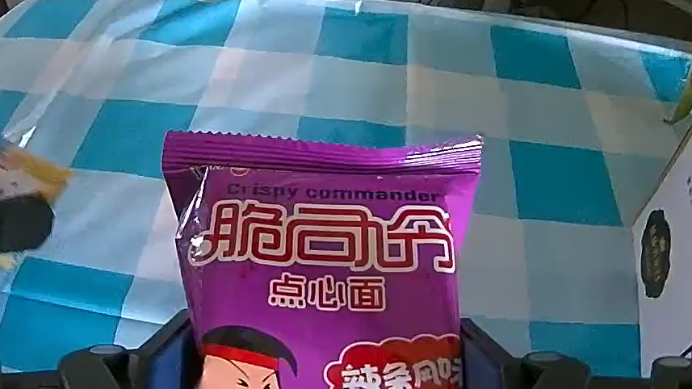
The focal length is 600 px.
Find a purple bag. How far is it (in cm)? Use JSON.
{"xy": [314, 253], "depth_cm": 13.0}
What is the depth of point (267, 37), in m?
0.372
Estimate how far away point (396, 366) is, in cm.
11.7
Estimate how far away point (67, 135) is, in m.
0.308
